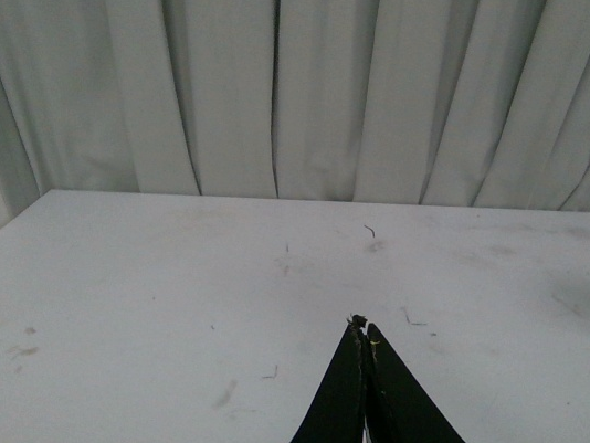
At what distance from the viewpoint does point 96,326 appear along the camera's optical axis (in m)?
0.464

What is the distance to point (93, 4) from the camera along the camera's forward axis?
1.840 feet

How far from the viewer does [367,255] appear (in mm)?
578

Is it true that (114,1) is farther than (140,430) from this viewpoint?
Yes

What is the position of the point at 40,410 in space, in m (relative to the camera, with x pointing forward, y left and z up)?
(0.374, 0.214, -0.159)

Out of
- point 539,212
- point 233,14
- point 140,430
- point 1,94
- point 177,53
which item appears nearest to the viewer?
point 140,430

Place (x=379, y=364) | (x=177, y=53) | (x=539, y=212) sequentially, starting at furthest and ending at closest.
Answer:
1. (x=539, y=212)
2. (x=177, y=53)
3. (x=379, y=364)

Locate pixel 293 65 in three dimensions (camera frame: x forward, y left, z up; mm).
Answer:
(574, 2, 202)

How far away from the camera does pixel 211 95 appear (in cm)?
60.6

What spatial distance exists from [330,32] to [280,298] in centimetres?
33.1

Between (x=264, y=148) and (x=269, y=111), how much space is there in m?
0.060

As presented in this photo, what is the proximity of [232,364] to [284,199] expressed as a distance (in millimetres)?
339

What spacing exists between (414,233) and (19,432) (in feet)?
1.638

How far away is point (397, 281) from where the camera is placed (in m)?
0.533

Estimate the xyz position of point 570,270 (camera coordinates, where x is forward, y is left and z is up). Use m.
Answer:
(0.554, -0.360, -0.063)

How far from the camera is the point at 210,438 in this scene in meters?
0.351

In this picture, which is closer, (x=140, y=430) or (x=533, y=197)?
(x=140, y=430)

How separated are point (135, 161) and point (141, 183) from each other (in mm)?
40

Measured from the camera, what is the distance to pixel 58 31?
578mm

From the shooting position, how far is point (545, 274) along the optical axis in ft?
1.794

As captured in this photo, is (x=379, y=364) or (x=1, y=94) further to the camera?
(x=1, y=94)

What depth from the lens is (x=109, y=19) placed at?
556 mm
